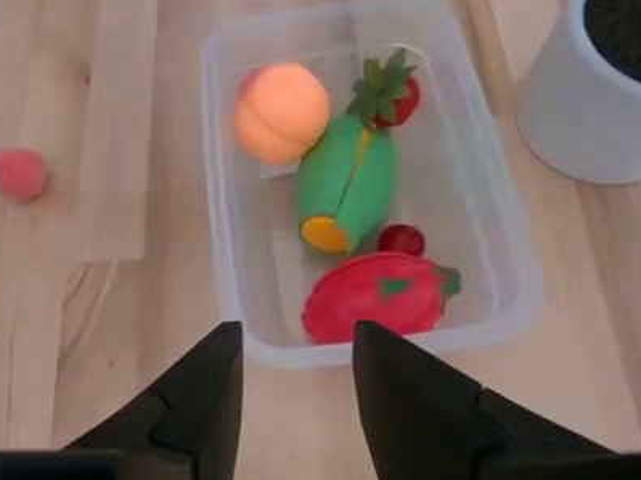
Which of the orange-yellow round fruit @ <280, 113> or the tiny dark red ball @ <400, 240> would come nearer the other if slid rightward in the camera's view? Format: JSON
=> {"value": "the orange-yellow round fruit"}
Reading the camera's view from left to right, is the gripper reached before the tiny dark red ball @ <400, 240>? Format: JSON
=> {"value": "yes"}
